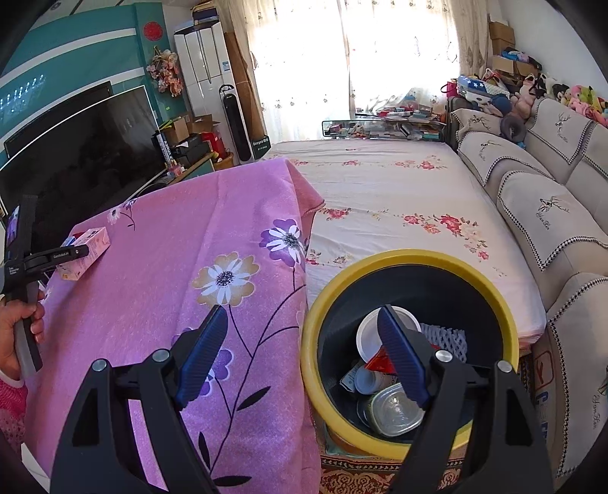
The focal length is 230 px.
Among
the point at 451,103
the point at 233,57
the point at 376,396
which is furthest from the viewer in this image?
the point at 233,57

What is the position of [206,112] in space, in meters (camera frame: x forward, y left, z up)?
(2.000, 0.995, 1.421)

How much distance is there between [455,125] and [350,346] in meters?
2.162

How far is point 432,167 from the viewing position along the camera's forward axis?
143.9 cm

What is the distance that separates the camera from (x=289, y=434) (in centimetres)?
11.7

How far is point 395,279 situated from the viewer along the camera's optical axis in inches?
10.96

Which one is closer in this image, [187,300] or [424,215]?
[187,300]

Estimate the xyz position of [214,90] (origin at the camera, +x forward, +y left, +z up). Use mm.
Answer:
(1884, 894, 1626)

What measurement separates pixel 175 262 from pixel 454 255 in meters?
0.980

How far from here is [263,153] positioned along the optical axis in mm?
2486

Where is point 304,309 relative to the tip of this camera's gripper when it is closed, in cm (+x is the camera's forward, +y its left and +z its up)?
(8.8, -0.2, -2.2)

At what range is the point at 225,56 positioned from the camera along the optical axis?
1.712 metres

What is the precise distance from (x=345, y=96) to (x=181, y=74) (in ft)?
5.834

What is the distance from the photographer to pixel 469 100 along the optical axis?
51.03 inches

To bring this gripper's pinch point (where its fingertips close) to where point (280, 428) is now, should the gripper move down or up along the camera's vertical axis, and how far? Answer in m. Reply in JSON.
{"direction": "down", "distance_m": 0.080}

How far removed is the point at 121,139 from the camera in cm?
125.0

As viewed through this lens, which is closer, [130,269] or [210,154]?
[130,269]

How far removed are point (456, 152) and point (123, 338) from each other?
7.579 ft

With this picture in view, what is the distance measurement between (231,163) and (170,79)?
1148mm

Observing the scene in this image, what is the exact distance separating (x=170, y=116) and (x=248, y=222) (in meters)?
2.391

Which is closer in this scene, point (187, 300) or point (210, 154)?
point (187, 300)

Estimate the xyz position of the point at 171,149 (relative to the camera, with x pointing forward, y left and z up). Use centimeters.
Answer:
(166.0, 112.2, 85.3)

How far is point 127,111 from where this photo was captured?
1207 mm

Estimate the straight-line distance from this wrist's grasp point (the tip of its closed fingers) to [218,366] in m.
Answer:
0.091

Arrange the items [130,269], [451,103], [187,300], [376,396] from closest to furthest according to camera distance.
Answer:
[376,396]
[187,300]
[130,269]
[451,103]

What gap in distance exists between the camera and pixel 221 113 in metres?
2.005

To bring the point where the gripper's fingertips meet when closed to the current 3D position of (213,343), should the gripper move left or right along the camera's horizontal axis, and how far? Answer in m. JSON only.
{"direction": "left", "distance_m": 0.041}
